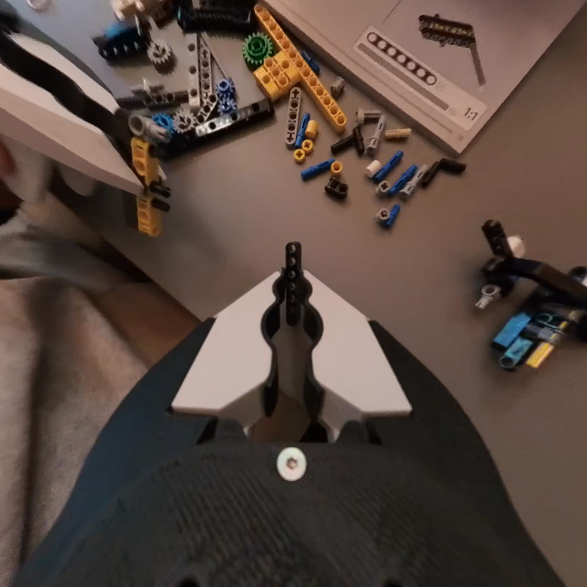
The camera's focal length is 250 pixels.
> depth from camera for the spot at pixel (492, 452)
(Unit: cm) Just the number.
16.1
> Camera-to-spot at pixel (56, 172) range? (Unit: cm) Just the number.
18.6
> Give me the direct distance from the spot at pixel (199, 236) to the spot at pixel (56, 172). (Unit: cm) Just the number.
12.2
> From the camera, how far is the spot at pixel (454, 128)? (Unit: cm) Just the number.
16.1
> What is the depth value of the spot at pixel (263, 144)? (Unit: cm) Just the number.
17.6
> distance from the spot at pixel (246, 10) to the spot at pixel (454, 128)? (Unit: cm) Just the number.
16.3
